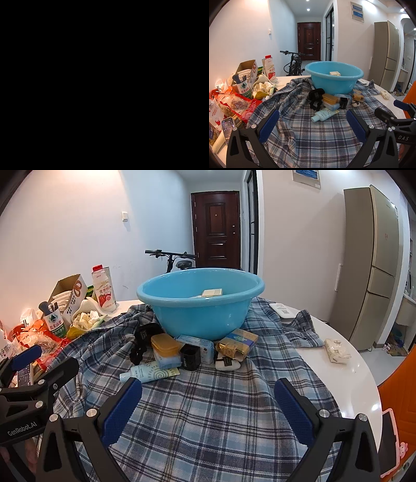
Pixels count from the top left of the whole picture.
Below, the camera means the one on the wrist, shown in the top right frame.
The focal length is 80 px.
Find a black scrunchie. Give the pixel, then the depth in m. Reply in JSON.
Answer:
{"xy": [316, 99], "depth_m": 0.311}

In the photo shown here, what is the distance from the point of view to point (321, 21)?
2.90 m

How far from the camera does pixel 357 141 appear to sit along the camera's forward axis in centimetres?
16.7

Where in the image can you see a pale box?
(335, 73)

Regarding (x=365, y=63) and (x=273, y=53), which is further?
(x=365, y=63)

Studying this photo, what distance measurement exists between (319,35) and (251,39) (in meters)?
3.52

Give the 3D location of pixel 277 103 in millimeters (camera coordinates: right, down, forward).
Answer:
(-127, 62, 270)

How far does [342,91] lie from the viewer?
32.3 centimetres

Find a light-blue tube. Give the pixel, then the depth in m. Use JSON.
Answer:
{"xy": [324, 114], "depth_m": 0.253}

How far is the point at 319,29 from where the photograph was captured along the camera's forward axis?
125.06 inches

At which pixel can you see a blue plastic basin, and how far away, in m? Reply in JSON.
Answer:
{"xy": [334, 82], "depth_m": 0.295}

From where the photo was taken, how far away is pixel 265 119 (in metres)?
0.08

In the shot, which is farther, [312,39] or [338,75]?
[312,39]

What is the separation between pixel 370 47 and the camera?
1.29 meters

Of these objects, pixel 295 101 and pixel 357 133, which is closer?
pixel 357 133

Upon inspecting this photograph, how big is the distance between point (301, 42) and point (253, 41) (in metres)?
3.30

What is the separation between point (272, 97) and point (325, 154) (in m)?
0.28

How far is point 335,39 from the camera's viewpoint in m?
1.45

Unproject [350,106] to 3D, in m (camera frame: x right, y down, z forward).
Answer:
(0.162, 0.087, 0.302)

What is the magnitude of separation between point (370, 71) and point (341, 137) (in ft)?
6.61

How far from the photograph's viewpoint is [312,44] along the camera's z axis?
358.1 centimetres

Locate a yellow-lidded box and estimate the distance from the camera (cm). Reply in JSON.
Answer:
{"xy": [330, 99], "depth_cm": 28.3}

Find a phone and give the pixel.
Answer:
(228, 128)
